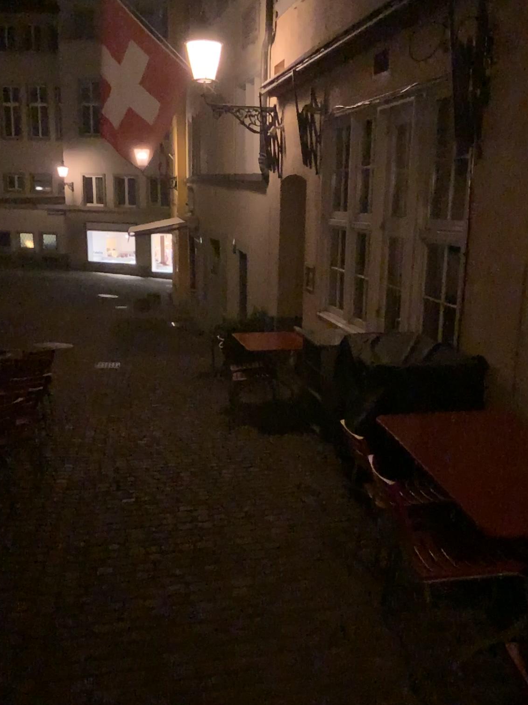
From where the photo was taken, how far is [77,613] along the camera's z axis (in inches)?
132

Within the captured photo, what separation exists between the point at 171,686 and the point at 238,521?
5.83 ft

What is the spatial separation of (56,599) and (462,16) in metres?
4.01

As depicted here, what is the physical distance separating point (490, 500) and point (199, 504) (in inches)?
96.6

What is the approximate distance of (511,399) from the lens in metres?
4.21

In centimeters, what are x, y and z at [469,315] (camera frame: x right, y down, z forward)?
(131, -24, 474)

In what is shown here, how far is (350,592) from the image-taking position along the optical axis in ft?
11.5

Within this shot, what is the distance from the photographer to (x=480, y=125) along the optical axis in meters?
4.46

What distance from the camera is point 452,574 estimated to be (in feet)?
8.79

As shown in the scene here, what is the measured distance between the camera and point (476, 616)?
3220 mm

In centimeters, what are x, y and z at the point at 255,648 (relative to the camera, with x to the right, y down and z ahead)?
(-3, 120, 300)

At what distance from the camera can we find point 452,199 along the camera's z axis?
16.0 feet

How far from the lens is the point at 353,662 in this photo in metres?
2.87

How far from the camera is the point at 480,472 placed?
119 inches

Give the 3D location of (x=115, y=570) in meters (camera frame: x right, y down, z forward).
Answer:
(-0.75, 1.11, 3.80)
